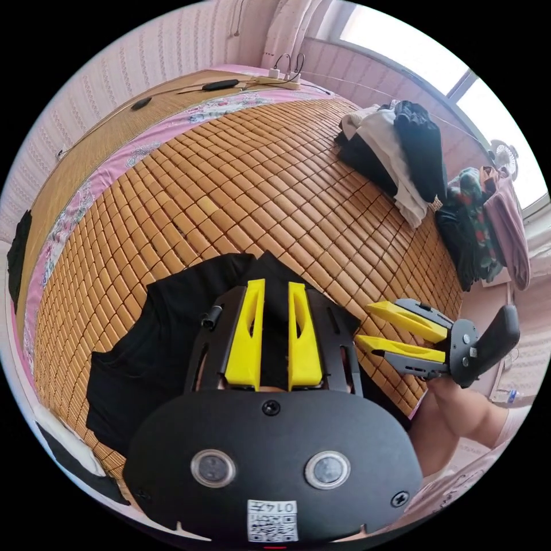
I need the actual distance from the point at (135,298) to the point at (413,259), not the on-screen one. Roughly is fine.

567 mm.

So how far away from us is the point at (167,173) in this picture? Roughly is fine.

253 mm.

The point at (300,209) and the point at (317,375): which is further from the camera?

The point at (300,209).

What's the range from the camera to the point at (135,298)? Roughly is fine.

204 mm.

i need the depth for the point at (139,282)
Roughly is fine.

209 mm.

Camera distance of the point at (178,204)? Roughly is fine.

243 mm.

